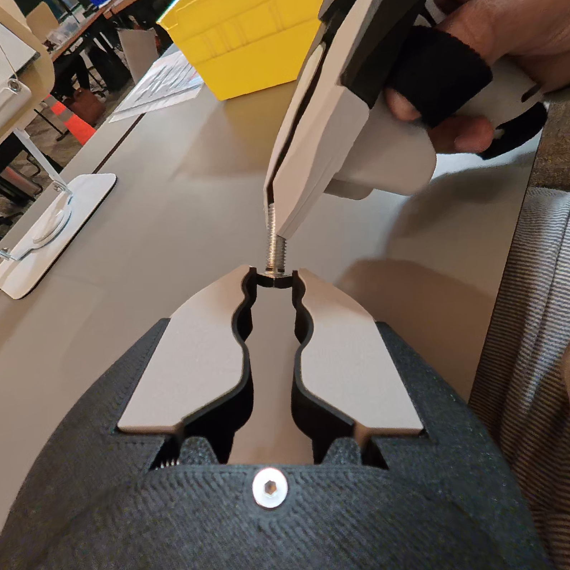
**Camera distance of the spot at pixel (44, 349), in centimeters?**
Approximately 29.1 cm.

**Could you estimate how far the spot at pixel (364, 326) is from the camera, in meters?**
Approximately 0.092 m.

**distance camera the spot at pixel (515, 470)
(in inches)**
Approximately 6.3 in.

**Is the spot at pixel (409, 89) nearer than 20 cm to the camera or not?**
Yes.

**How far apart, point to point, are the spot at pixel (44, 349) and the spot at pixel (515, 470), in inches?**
Approximately 15.8 in.

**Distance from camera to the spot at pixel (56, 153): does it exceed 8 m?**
No.

